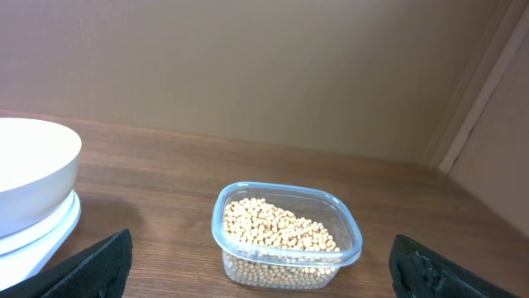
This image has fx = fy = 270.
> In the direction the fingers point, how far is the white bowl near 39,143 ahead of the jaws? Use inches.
approx. 8.9 in
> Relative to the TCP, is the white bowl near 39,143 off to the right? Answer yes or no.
no
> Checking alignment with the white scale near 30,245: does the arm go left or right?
left
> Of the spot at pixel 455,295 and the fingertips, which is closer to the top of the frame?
the fingertips
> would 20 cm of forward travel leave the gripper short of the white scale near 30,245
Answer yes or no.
no
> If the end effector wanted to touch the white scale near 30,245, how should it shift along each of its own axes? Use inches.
8.9 in left, 4.8 in down and 4.8 in forward
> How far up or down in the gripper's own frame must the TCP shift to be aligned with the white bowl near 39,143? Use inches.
2.3 in down
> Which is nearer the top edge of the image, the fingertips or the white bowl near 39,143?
the white bowl near 39,143
